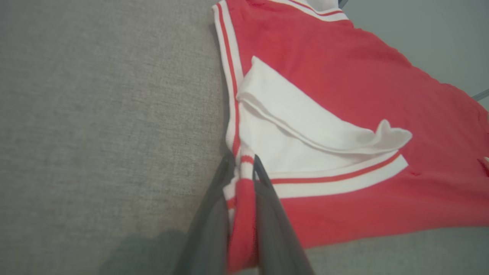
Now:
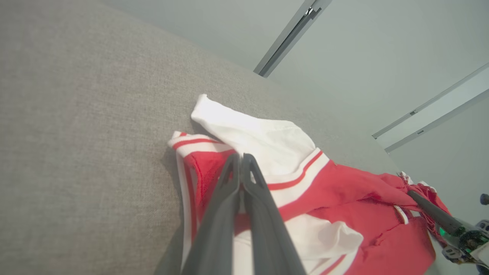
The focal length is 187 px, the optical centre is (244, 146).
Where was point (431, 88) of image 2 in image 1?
out of view
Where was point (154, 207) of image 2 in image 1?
[210, 58]
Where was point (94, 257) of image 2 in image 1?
[168, 71]
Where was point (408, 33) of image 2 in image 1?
out of view
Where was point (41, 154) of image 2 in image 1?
[137, 12]
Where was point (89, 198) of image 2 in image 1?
[166, 41]
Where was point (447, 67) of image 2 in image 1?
out of view
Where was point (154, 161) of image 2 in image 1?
[211, 32]
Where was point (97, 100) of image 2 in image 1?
out of view
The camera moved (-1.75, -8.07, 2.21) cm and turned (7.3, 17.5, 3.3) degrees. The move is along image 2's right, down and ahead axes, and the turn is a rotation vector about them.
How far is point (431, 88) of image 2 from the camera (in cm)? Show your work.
Match in image 1: out of view, so can't triangulate
Depth by eye ~ 93.7 cm
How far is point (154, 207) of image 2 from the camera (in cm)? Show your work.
Match in image 1: (210, 58)
Lens distortion: small
Without the rotation = (210, 58) rotated by (-7.3, -17.5, -3.3) degrees = (144, 82)
Shift in y = 82 - 207 = -125 px
Pixels from centre = 82 - 146 = -64 px
Depth = (focal length * move down - pixels from centre * move ahead) / shift = (187 * (-8.07) - (-64) * 2.21) / (-125) = (-1509.09 - (-141.44)) / (-125) = -1367.65 / (-125) = 10.9 cm
